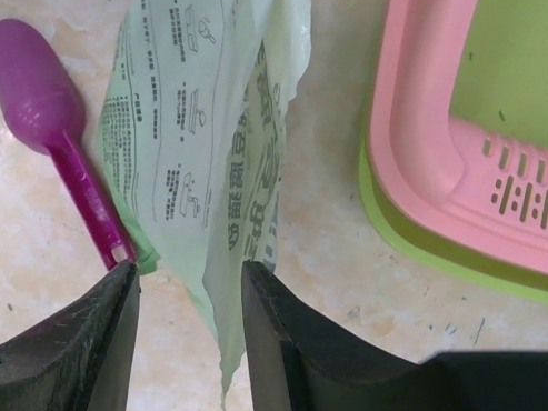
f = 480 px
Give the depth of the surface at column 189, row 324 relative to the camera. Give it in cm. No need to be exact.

39 centimeters

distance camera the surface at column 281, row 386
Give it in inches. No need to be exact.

3 inches

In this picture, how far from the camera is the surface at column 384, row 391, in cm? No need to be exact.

5 centimeters

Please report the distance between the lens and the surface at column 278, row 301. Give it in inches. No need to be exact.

4 inches

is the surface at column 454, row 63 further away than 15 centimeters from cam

Yes

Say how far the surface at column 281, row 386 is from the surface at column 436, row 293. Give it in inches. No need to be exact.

14 inches

